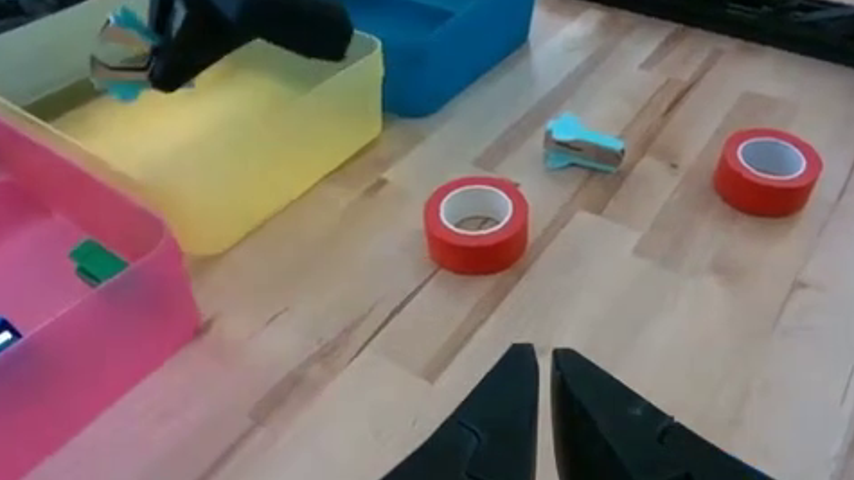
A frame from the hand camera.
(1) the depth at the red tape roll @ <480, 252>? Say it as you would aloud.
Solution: Thirty-three centimetres
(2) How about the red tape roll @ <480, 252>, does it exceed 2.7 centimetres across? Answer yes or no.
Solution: Yes
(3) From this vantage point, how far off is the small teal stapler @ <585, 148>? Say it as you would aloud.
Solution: Thirty-nine centimetres
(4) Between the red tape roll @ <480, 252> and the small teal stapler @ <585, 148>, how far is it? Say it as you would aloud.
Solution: Twelve centimetres
